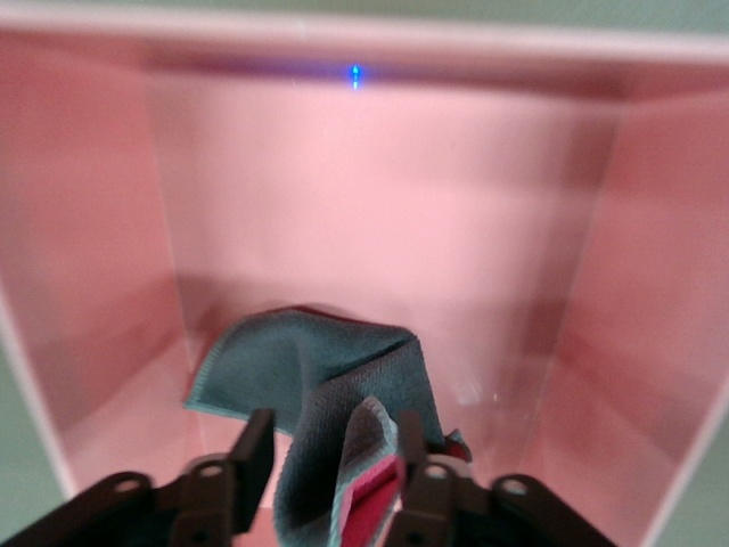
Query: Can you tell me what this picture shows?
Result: A black robot gripper reaches toward a crumpled grey and red cloth inside a pink bin.
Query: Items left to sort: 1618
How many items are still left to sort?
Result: 1618 items
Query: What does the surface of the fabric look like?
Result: Soft and fuzzy, like towelling
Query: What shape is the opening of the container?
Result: Roughly rectangular
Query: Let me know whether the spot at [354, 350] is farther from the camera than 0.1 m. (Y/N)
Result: Y
